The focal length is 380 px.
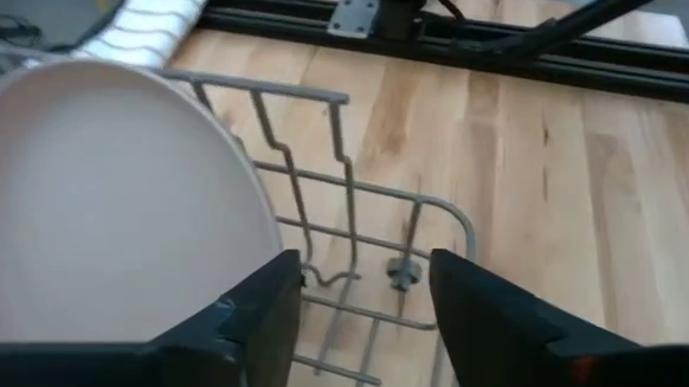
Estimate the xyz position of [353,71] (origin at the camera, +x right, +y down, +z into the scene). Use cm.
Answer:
(1.0, -14.7, 46.6)

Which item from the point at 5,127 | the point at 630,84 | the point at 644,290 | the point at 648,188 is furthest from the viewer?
the point at 630,84

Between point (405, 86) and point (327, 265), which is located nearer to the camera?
point (327, 265)

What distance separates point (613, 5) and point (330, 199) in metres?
0.34

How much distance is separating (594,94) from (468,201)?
23.0 cm

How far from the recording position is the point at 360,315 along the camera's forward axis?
11.64 inches

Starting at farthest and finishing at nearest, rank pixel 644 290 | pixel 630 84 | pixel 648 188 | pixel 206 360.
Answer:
pixel 630 84
pixel 648 188
pixel 644 290
pixel 206 360

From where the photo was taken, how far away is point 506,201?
0.36m

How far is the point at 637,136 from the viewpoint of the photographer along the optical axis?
409 millimetres

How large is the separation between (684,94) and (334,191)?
409 mm

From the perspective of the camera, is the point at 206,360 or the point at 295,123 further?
the point at 295,123

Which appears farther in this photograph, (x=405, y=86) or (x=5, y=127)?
(x=405, y=86)

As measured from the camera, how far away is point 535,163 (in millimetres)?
386

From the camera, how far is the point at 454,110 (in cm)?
42.9

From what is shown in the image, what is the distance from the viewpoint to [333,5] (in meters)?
0.51

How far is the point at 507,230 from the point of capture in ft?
1.12

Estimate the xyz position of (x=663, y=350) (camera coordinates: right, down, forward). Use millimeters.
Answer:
(34, 17, 41)

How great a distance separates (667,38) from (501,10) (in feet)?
0.66

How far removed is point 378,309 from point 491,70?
32.5cm

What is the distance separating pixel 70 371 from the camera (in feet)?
0.11

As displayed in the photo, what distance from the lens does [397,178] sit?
37.4cm

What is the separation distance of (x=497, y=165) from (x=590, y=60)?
202mm

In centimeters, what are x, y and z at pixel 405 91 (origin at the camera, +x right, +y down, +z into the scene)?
(7.0, -11.7, 44.6)
